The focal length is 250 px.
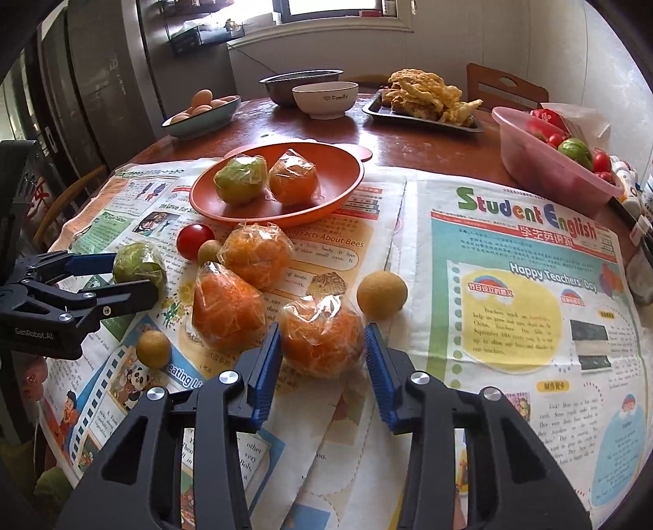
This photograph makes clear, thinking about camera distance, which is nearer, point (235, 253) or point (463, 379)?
point (463, 379)

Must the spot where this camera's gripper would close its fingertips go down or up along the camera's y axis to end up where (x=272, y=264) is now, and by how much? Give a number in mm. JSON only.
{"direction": "up", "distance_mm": 39}

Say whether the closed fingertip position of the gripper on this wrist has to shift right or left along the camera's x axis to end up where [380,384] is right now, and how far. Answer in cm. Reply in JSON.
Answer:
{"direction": "right", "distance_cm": 2.0}

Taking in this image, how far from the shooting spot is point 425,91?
30.7 cm

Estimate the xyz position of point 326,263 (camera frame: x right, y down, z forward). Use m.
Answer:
(0.002, -0.004, 0.161)

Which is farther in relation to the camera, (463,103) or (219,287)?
(463,103)

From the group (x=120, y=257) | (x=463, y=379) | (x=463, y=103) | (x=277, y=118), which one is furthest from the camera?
(x=277, y=118)

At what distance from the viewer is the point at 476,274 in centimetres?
14.4

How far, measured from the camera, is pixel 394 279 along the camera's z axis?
4.84 inches

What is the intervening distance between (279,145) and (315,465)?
0.271 m

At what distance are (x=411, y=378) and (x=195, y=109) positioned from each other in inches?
22.60

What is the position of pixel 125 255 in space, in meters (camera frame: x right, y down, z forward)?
(-0.136, -0.009, 0.133)

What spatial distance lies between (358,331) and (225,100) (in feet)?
1.804

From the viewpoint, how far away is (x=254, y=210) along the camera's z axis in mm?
202

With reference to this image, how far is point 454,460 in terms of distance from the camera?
0.041 metres

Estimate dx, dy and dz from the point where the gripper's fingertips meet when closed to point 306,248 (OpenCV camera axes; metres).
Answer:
(-0.013, -0.051, 0.041)

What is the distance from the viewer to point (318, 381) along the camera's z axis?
4.43 inches

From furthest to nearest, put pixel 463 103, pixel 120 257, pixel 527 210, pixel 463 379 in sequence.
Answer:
pixel 463 103 → pixel 527 210 → pixel 120 257 → pixel 463 379

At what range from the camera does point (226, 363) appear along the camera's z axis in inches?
4.80

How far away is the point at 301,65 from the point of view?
2.970 feet

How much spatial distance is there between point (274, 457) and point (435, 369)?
89 mm

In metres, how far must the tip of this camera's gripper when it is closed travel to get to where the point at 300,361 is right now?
0.032

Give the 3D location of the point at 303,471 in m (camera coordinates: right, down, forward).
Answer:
(-0.009, 0.089, 0.084)

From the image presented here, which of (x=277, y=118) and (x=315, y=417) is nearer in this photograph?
(x=315, y=417)

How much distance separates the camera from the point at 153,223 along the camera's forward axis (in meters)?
0.215

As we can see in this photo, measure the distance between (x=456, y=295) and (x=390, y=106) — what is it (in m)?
0.443

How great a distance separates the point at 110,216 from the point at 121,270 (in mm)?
217
